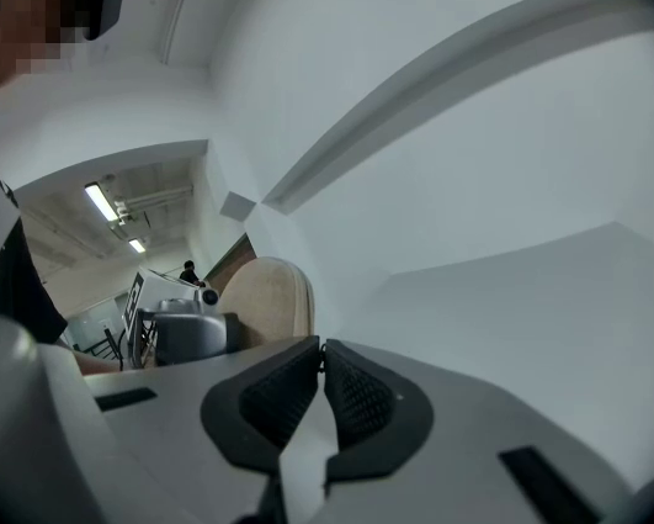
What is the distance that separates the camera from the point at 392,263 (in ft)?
3.056

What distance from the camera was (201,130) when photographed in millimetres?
1051

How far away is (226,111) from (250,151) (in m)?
0.527

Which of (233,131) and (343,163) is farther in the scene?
(233,131)

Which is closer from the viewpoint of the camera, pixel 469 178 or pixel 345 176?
pixel 469 178

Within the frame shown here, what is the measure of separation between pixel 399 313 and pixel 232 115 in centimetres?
166.7

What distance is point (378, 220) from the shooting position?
2.888 ft

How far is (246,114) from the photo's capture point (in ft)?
3.154

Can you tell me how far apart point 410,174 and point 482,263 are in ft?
1.482

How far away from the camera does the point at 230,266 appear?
111.21 inches

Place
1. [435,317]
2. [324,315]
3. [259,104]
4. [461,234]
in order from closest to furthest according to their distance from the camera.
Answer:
[435,317] < [461,234] < [259,104] < [324,315]

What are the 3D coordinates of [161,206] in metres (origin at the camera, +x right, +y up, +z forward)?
(-3.302, 1.058, 2.855)

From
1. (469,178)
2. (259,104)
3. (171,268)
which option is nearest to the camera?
(469,178)

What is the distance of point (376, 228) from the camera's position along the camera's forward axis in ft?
2.987

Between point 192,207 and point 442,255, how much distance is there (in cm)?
390.5

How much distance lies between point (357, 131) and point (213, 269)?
397.8 cm

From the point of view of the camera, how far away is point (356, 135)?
29.61 inches

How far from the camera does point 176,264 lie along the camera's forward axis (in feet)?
16.430

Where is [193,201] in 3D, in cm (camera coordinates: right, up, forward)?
(-237.8, 105.0, 277.3)

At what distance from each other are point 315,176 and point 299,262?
2.002 ft

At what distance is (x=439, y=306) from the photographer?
516 millimetres

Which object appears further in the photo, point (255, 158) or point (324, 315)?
point (324, 315)

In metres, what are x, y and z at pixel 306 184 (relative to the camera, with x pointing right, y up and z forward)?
(-0.129, 0.481, 1.088)
